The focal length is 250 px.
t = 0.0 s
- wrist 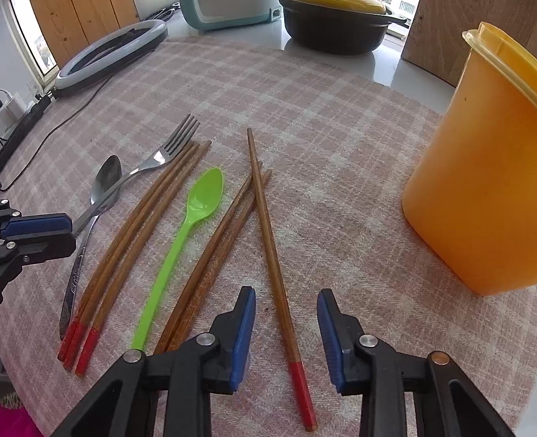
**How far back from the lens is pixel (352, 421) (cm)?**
The camera is 10.5 cm from pixel (352, 421).

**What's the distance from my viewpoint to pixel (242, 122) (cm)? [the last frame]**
Around 21.3 cm.

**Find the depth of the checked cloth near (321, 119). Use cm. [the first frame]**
The camera is 21.1 cm from the checked cloth near (321, 119).

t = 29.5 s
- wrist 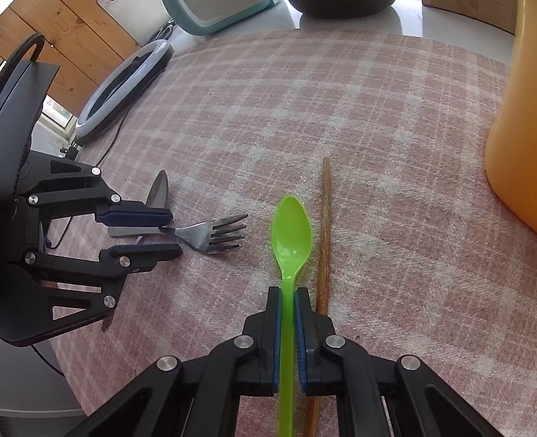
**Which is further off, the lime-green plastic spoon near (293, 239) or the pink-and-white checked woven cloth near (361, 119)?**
Probably the pink-and-white checked woven cloth.

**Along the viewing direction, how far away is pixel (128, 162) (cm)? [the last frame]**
Close to 25.6 cm.

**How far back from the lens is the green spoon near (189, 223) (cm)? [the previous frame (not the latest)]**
Its depth is about 16.4 cm.

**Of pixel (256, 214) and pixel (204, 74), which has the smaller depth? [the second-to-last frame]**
Pixel (256, 214) sits closer.

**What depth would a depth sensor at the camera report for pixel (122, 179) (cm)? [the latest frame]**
Roughly 24.8 cm.

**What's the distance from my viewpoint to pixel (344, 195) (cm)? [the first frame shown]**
The depth is 17.5 cm.

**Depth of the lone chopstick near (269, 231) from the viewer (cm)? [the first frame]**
The depth is 15.8 cm.

